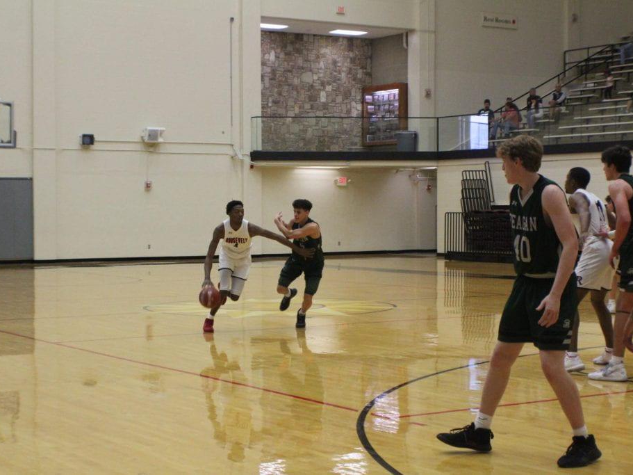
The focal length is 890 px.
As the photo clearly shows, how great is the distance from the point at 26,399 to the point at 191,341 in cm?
331

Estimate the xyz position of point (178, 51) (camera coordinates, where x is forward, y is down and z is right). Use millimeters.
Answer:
(27186, -5665, -4222)

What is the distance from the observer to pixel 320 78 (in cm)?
3089

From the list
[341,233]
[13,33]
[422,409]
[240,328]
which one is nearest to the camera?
[422,409]

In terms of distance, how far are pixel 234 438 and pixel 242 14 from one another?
2401 centimetres

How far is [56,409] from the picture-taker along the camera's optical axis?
6.22 meters

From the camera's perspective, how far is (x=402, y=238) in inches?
1238

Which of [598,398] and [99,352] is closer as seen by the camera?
[598,398]

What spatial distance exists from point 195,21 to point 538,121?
425 inches

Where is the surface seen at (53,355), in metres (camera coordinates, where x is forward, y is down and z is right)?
(8.70, 1.15, -2.57)

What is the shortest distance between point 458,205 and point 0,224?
45.0ft

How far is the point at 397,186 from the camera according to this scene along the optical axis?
31110 millimetres

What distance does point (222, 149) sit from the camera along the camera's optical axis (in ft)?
91.4

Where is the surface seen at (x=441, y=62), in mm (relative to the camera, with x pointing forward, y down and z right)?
(30424, -5959, 4274)

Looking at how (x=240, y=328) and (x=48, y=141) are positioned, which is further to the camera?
(x=48, y=141)

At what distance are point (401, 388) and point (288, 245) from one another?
3734 millimetres

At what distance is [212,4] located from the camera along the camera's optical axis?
2756 cm

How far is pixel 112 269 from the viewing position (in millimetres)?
22779

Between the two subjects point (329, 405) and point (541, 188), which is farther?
point (329, 405)

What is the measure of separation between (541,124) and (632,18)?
11.4 metres

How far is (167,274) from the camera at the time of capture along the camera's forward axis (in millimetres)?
20749

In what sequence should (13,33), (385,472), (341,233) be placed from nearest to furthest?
(385,472), (13,33), (341,233)

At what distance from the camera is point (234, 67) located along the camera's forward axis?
2792 centimetres
